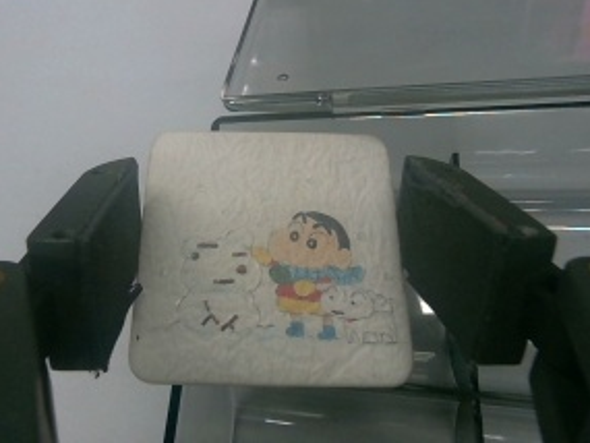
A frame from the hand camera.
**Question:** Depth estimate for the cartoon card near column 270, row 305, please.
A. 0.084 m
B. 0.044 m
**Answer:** A

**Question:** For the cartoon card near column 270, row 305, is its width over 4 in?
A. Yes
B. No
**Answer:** B

